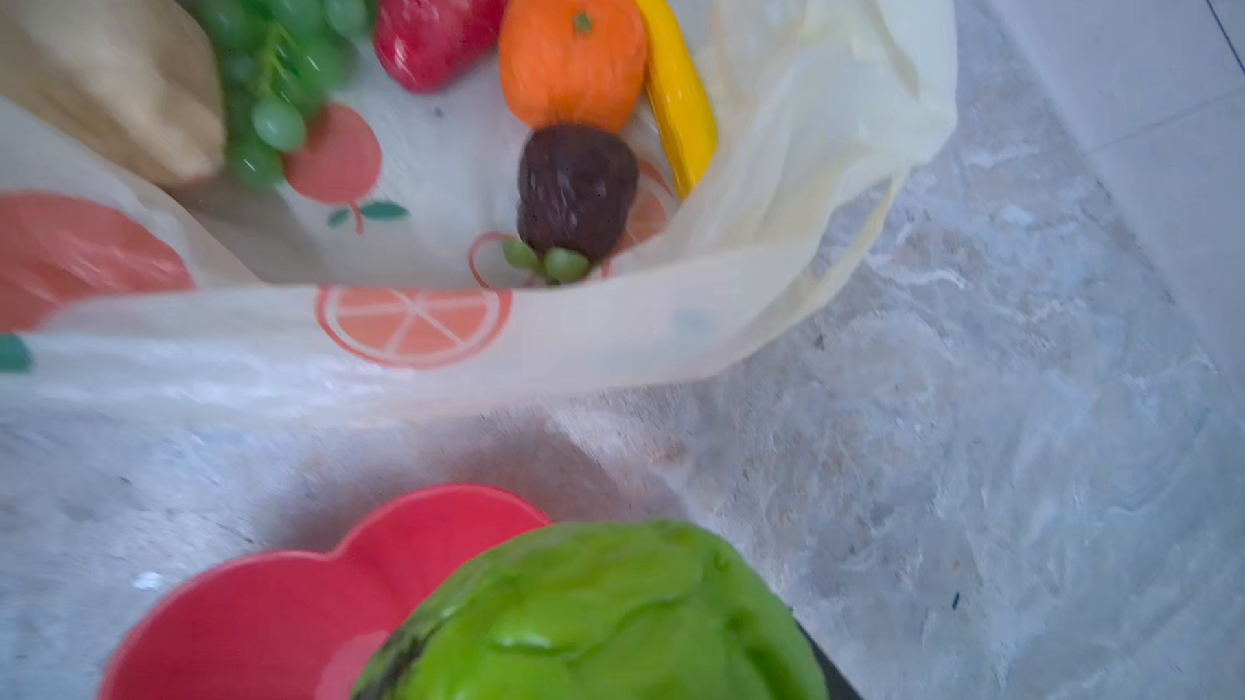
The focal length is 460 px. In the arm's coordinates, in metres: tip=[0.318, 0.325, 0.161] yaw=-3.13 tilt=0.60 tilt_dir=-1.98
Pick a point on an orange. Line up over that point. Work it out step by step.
Orange: pixel (574, 45)
Where the gripper would land: (524, 507)
Offset right in the picture: about 0.013 m
Offset up in the picture: about 0.193 m
Picture right, in the arm's axes = (cos(yaw), sin(yaw)) = (cos(-3.13), sin(-3.13)) = (-1.000, -0.012)
Picture up, in the arm's axes = (-sin(yaw), cos(yaw)) = (0.012, -1.000)
Move = offset right * picture right + offset up * picture up = 0.013 * (-1.000, -0.012) + 0.193 * (0.012, -1.000) = (-0.011, -0.193) m
New position = tip + move = (0.318, 0.325) + (-0.011, -0.193) = (0.307, 0.132) m
Distance to move = sqrt((-0.011)^2 + (-0.193)^2) = 0.193 m
Lined up already (within 0.02 m)? 0.193 >= 0.02, so no
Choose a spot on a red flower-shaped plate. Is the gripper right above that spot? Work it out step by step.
Red flower-shaped plate: pixel (230, 677)
Where the gripper would land: (524, 507)
Offset right in the picture: about -0.114 m
Offset up in the picture: about -0.050 m
Picture right, in the arm's axes = (cos(yaw), sin(yaw)) = (cos(-3.13), sin(-3.13)) = (-1.000, -0.012)
Picture up, in the arm's axes = (-sin(yaw), cos(yaw)) = (0.012, -1.000)
Move = offset right * picture right + offset up * picture up = -0.114 * (-1.000, -0.012) + (-0.050) * (0.012, -1.000) = (0.113, 0.051) m
New position = tip + move = (0.318, 0.325) + (0.113, 0.051) = (0.431, 0.376) m
Distance to move = sqrt(0.113^2 + 0.051^2) = 0.124 m
Lined up (within 0.02 m)? 0.124 >= 0.02, so no
